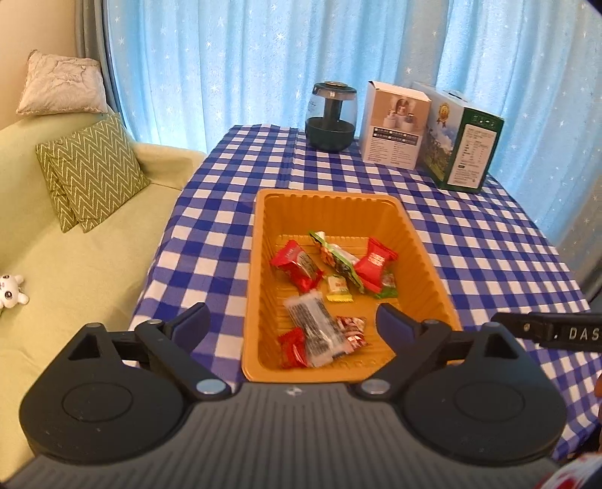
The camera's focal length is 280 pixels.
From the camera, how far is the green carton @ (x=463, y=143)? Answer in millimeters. about 500 mm
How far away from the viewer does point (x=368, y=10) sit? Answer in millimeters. about 647 mm
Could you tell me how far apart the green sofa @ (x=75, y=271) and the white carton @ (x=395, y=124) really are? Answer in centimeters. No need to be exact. about 103 cm
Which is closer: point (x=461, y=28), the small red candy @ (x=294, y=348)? the small red candy @ (x=294, y=348)
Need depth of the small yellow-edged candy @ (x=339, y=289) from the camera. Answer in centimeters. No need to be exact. about 34 cm
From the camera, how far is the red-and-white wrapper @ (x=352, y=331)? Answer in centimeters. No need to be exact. about 29 cm
